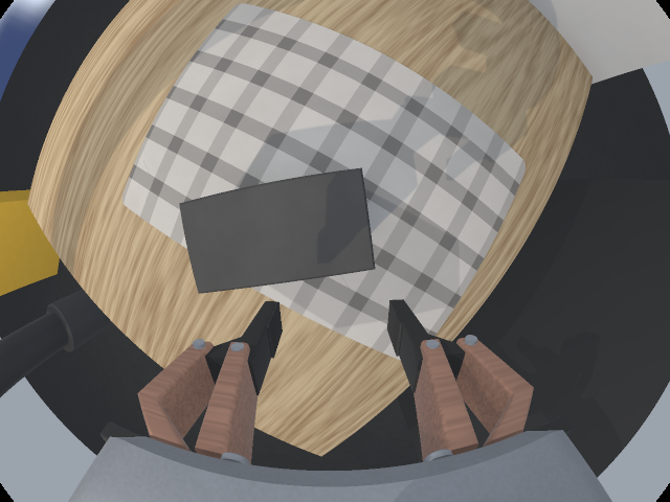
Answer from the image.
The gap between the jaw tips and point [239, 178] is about 0.173 m.
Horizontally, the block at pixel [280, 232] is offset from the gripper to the left.
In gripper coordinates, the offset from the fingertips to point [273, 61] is 0.061 m left, 0.194 m up and 0.141 m forward.
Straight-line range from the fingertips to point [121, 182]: 0.295 m.
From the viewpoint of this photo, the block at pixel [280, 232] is 0.148 m away.
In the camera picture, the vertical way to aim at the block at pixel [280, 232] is up.
